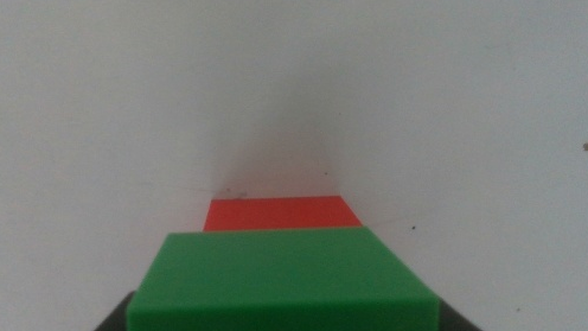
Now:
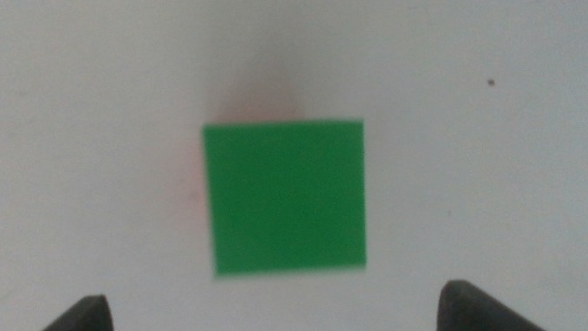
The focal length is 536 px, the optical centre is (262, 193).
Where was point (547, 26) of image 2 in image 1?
out of view
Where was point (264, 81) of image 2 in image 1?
[298, 121]
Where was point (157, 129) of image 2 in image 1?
[155, 179]
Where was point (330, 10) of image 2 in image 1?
[390, 30]
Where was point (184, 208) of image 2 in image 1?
hidden
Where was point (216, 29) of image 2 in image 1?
[238, 51]
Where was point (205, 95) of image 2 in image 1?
[220, 137]
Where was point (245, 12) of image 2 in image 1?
[278, 30]
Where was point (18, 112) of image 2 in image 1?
out of view
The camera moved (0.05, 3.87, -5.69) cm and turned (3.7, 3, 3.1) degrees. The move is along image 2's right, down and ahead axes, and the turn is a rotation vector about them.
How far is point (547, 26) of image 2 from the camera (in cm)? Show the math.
Match in image 1: out of view, so can't triangulate
Estimated depth ≈ 25.9 cm
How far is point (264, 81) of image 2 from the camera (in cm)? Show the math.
Match in image 1: (298, 121)
Lens distortion: small
Corrected for the turn = (298, 121) rotated by (-3.7, -3, -3.1) degrees = (267, 155)
Parallax in y = 155 - 81 = 74 px
Pixels from centre = 155 - 193 = -38 px
Depth = (focal length · move down - pixels from centre · move ahead) / parallax = (536 · 3.87 - (-38) · (-5.69)) / 74 = (2074.32 - 216.22) / 74 = 1858.1 / 74 = 25.1 cm
